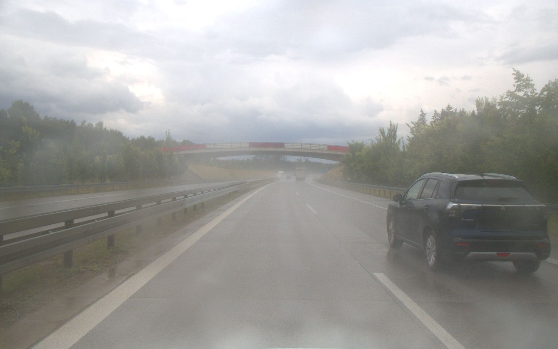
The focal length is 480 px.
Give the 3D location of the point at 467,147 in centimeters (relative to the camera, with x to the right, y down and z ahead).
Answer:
(1155, -155, 2897)

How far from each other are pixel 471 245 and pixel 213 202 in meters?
20.5

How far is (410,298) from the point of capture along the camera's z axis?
5.99 m

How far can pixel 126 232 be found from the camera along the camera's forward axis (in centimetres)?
1288

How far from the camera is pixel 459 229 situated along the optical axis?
5.96m

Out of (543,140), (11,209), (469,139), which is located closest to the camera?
(11,209)

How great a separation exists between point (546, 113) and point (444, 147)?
44.6 feet

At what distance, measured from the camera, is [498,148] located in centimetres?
2227

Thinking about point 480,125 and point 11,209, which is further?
point 480,125

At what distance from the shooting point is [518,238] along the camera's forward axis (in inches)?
223

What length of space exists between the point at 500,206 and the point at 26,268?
5538 millimetres

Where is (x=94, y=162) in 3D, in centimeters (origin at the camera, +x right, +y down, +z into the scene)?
(-1892, -121, 4915)

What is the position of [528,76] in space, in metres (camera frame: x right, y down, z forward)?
(10.88, -4.05, 20.61)

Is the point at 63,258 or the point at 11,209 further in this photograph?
the point at 63,258

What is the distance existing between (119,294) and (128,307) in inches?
19.3

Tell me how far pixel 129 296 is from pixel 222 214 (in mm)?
12117

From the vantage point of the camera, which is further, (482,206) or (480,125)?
(480,125)

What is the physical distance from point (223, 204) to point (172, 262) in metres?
16.1

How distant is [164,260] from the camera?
838 centimetres

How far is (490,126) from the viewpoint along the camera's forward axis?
26178 millimetres

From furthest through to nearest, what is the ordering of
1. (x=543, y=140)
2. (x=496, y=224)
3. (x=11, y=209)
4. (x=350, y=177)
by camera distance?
(x=350, y=177), (x=543, y=140), (x=496, y=224), (x=11, y=209)

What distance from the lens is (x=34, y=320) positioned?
5.11 metres

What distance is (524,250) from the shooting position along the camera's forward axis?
5.60 m
